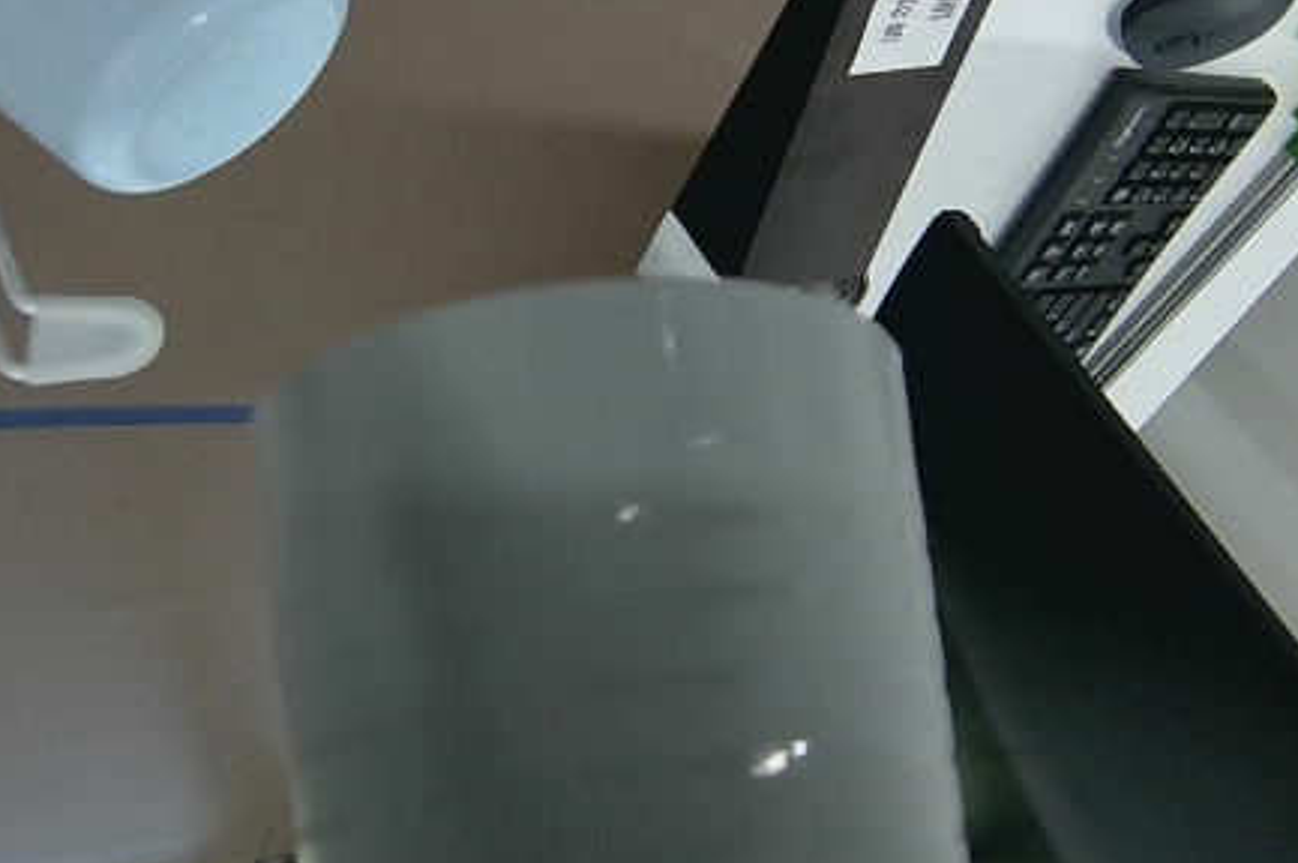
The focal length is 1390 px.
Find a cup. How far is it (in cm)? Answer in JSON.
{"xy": [610, 624], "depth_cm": 10.7}
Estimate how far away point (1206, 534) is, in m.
0.456
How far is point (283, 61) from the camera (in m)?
0.239
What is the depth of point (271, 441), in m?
0.129
